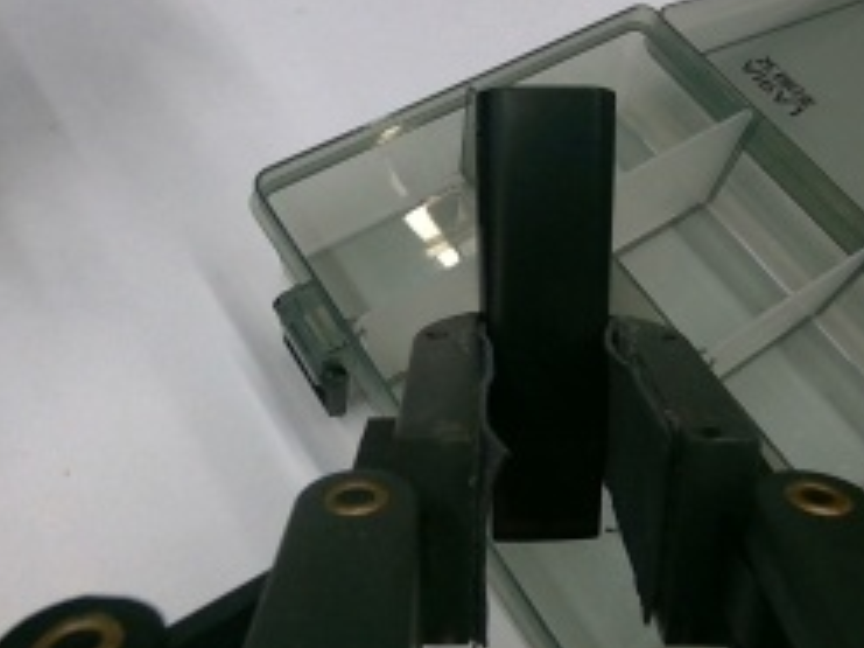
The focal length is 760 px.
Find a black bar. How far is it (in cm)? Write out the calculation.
Pixel: (547, 127)
Edges: (543, 89), (543, 537)
Size in pixels = 537 - 89 = 448 px
Physical size: about 5.6 cm
Distance = focal length * physical size / size in pixels = 760 * 5.6 / 448 = 9.5 cm
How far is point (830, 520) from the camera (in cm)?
6.7
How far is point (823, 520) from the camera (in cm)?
6.7
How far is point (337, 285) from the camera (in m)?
0.221
